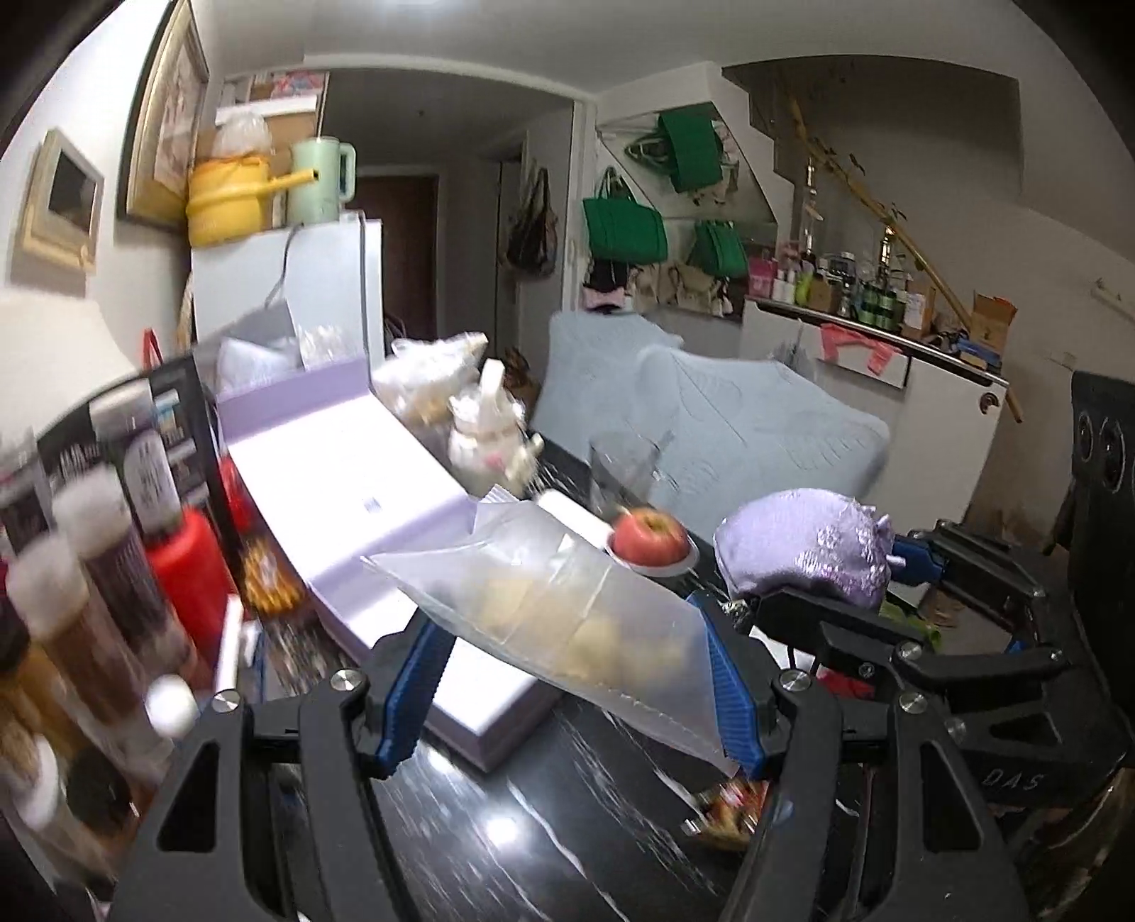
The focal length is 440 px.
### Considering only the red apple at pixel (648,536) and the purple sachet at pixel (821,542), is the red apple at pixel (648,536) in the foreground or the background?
The background.

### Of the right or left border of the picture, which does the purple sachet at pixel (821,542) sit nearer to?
Right.

